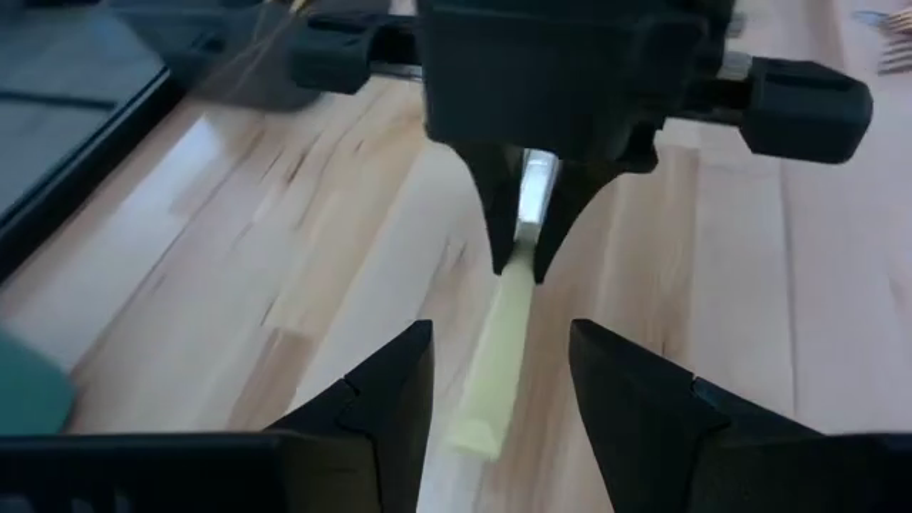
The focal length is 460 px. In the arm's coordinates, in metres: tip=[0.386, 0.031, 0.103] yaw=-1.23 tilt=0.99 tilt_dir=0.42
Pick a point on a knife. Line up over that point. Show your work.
Knife: at (499, 349)
Spot straight below the gripper: (514, 455)
Error right in the picture ≈ -0.003 m
Error up in the picture ≈ 0.022 m
Picture right, in the arm's axes = (cos(yaw), sin(yaw)) = (cos(-1.23), sin(-1.23)) = (0.334, -0.942)
Picture up, in the arm's axes = (-sin(yaw), cos(yaw)) = (0.942, 0.334)
Move = error right · picture right + error up · picture up = -0.003 · (0.334, -0.942) + 0.022 · (0.942, 0.334) = (0.020, 0.010) m
New position = tip + move = (0.386, 0.031) + (0.020, 0.010) = (0.406, 0.041) m
Distance to move = √(0.020² + 0.010²) = 0.022 m
Already lined up (within 0.02 m)? 0.022 ≥ 0.02, so no
